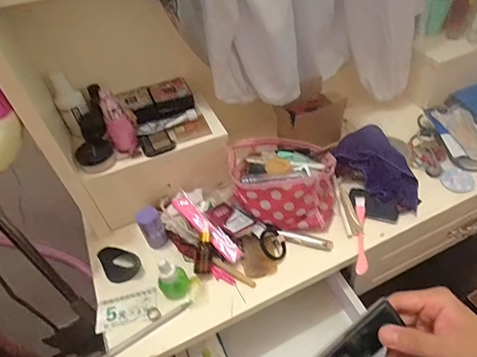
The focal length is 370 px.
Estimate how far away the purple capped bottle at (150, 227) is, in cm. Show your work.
Opposite edges: (143, 207), (162, 247)
Actual span ≈ 7.5 cm
Apparent span = √((162 - 143)² + (247 - 207)²) = 44 px
Distance = focal length · actual span / apparent span = 370 · 7.5 / 44 = 63.1 cm
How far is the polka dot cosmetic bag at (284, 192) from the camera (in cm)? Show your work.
Opposite edges: (228, 166), (336, 166)
Actual span ≈ 19.7 cm
Apparent span = 336 - 228 = 108 px
Distance = focal length · actual span / apparent span = 370 · 19.7 / 108 = 67.5 cm
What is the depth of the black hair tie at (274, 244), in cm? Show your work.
Opposite edges: (272, 229), (272, 260)
Actual span ≈ 5.3 cm
Apparent span = 260 - 229 = 31 px
Distance = focal length · actual span / apparent span = 370 · 5.3 / 31 = 63.3 cm
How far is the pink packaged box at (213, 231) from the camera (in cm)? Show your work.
Opposite edges: (175, 196), (239, 260)
Actual span ≈ 15.3 cm
Apparent span = √((239 - 175)² + (260 - 196)²) = 91 px
Distance = focal length · actual span / apparent span = 370 · 15.3 / 91 = 62.2 cm
